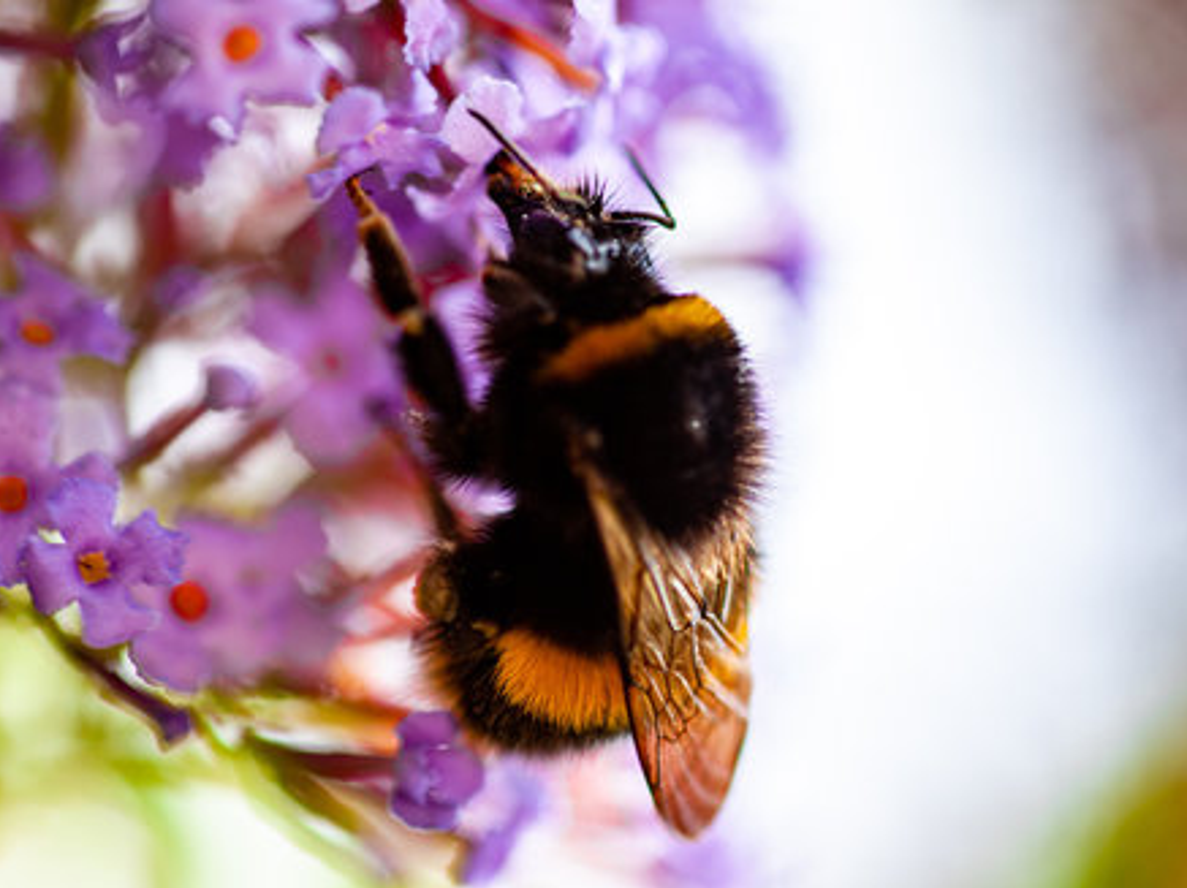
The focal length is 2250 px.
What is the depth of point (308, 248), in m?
0.09
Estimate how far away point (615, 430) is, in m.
0.08
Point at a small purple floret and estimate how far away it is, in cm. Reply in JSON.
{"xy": [4, 468], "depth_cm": 8.1}
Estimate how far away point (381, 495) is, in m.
0.10
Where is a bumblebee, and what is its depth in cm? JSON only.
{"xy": [588, 490], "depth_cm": 7.9}
